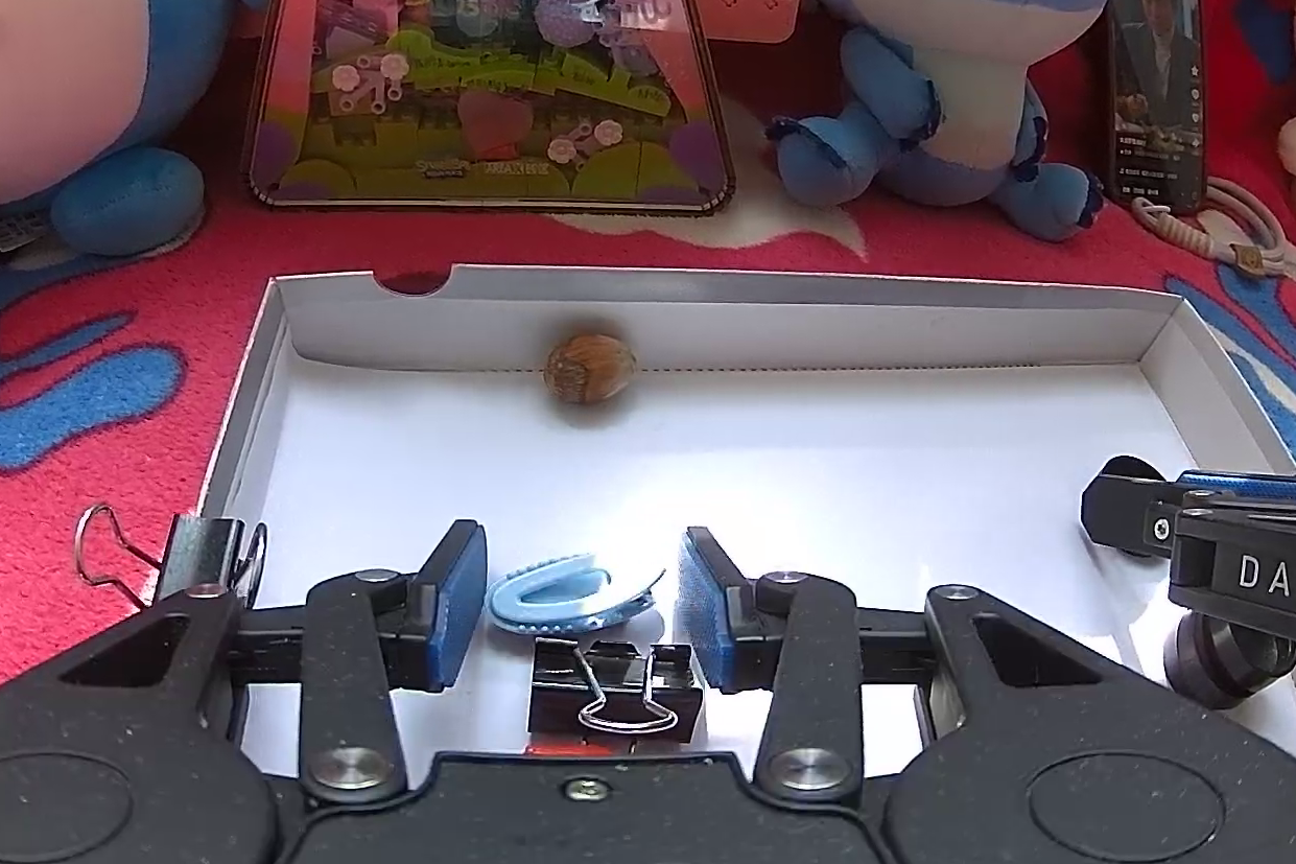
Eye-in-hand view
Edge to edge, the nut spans 24 mm.
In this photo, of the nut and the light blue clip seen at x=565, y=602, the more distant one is the nut.
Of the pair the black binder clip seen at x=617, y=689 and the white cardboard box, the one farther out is the white cardboard box.
